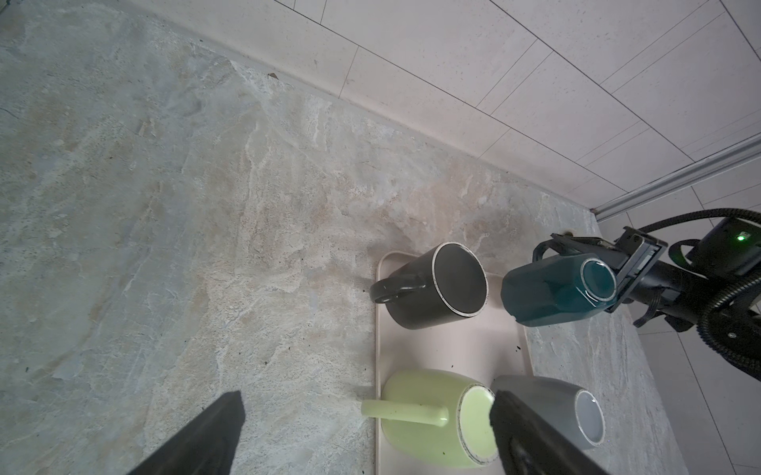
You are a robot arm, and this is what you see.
The camera sees the black mug at a depth of 26.8 cm.
With respect to the fingers, the black mug is located on the right.
To aim the arm at the handle at [384, 409], jog it 1.8 cm right and 14.3 cm down.
